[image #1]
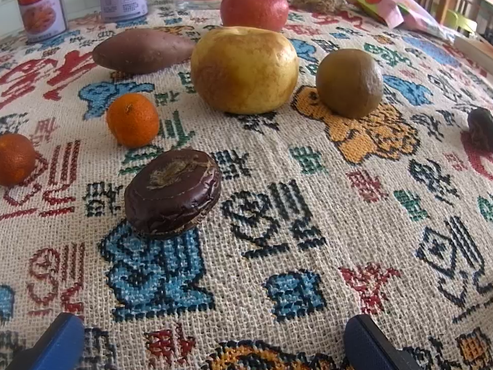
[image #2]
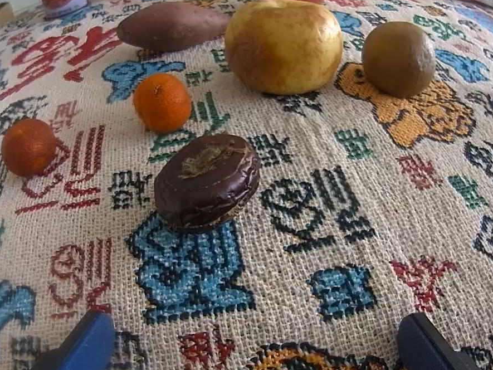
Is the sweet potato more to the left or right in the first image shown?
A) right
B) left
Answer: B)
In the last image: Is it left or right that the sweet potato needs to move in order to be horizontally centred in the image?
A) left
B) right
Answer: B)
